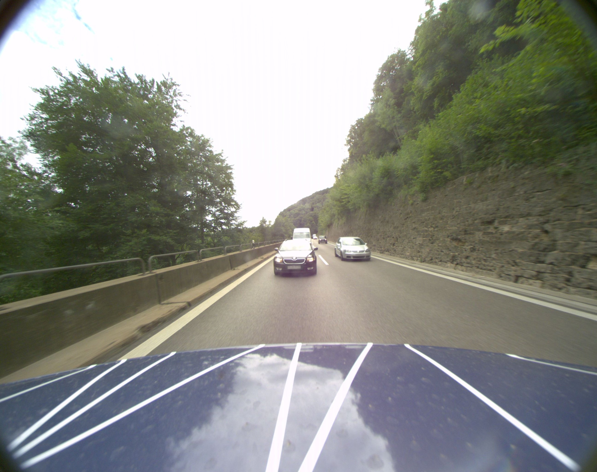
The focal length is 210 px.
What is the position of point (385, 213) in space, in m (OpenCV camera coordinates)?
(6.92, -2.00, 16.89)

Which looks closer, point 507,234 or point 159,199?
point 507,234

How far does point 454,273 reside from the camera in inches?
317

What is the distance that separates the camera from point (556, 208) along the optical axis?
17.3 feet

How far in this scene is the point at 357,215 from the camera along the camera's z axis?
26.9 meters

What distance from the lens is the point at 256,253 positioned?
15369 millimetres

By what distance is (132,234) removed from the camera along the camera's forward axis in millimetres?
17470

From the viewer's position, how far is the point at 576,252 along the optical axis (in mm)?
4726

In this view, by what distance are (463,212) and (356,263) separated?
5429 mm

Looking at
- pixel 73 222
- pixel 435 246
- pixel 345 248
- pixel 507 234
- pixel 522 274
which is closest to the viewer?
pixel 522 274

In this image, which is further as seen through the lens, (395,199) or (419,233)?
(395,199)

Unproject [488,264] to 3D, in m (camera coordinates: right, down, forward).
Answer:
(6.15, 0.86, 6.82)

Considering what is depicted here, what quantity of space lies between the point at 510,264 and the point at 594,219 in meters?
1.95

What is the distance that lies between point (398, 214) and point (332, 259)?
555cm

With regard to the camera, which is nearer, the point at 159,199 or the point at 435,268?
the point at 435,268

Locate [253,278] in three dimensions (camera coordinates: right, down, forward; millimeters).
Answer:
(-1900, 1670, 8675)

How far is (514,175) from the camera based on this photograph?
6.61 metres

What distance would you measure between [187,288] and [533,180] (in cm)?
1039

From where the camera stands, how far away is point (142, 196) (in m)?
17.0

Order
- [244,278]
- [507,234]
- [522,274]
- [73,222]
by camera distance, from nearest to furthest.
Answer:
1. [522,274]
2. [507,234]
3. [244,278]
4. [73,222]

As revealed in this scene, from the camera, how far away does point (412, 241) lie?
1179cm

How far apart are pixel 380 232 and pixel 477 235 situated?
9.76 m

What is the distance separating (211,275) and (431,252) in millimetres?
9735
